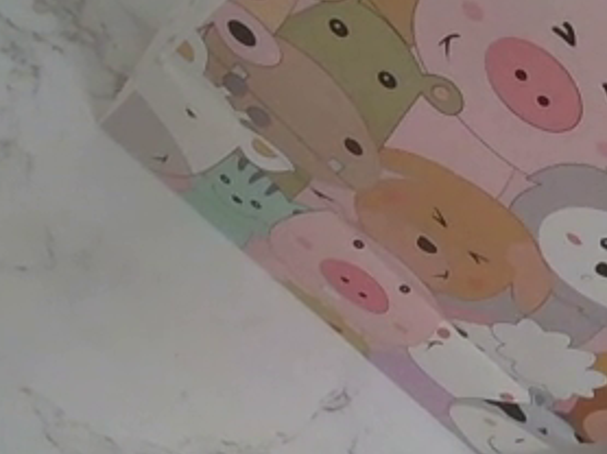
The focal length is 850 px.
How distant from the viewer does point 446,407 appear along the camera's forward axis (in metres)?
0.34

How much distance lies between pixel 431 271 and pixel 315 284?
5.7cm

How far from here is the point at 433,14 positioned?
0.649ft

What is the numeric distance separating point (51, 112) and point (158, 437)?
0.375 ft

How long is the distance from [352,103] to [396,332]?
110mm

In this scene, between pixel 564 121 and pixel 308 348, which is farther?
pixel 308 348

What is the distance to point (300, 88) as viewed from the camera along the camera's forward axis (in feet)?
0.79

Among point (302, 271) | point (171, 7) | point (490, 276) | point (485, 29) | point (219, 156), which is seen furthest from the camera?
point (171, 7)

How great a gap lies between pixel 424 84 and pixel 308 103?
41mm

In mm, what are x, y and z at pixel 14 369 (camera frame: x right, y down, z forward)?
(-87, 44, 269)

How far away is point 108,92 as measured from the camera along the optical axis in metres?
0.31

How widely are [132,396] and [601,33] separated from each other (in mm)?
188

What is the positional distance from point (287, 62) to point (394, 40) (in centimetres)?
3.8

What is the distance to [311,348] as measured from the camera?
330 mm

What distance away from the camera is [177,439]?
0.29 meters

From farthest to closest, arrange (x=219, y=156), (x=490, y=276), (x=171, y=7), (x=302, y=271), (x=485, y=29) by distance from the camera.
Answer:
1. (x=171, y=7)
2. (x=302, y=271)
3. (x=219, y=156)
4. (x=490, y=276)
5. (x=485, y=29)

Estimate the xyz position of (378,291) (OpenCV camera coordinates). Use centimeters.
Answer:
(2.7, 2.3, 29.8)

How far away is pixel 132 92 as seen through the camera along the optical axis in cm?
28.5

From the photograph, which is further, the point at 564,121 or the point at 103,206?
the point at 103,206

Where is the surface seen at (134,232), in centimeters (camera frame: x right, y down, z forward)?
(-5.7, 0.2, 30.3)

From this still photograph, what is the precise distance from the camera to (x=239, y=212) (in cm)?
30.4

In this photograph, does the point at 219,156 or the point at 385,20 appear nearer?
the point at 385,20

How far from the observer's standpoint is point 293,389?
1.050ft
